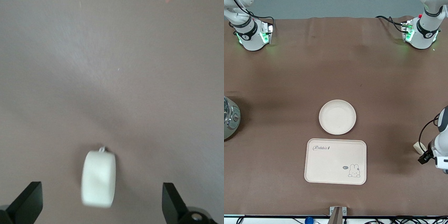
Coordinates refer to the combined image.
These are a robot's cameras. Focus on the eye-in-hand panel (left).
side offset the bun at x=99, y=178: left by 0.7 cm
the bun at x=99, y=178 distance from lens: 22.8 cm
